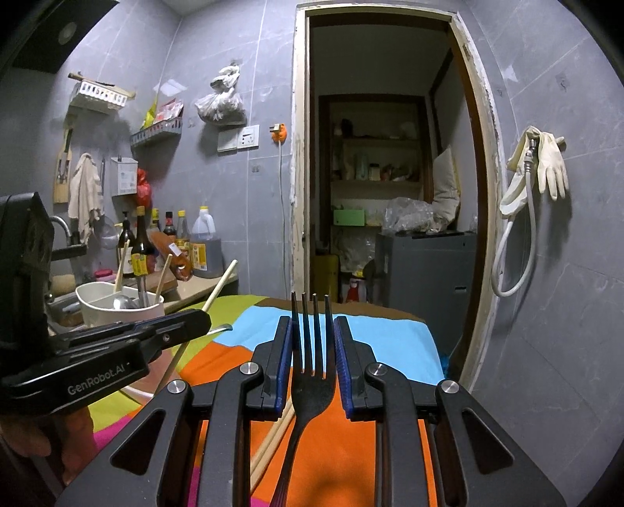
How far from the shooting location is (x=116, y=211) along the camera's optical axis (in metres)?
0.753

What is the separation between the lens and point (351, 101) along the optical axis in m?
1.756

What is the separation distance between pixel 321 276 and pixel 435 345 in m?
1.450

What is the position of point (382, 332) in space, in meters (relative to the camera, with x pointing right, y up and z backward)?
(0.122, -0.121, -0.378)

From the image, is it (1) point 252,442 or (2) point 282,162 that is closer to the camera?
(1) point 252,442

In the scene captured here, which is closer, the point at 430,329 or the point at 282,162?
the point at 282,162

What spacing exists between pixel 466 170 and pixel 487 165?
0.579 m

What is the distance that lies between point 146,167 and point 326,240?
1.428 meters

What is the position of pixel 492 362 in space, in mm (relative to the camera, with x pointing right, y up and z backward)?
(721, -402, -677)

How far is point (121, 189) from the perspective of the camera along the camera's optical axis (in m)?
0.708

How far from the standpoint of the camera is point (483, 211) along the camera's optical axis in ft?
2.329

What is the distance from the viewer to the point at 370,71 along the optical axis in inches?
54.91

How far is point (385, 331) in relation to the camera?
0.384 metres

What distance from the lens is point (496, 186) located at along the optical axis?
2.007 ft

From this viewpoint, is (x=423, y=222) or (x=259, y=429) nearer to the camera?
(x=259, y=429)

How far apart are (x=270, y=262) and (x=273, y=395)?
0.763 metres

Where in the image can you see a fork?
[312, 374]

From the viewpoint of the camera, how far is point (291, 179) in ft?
2.510
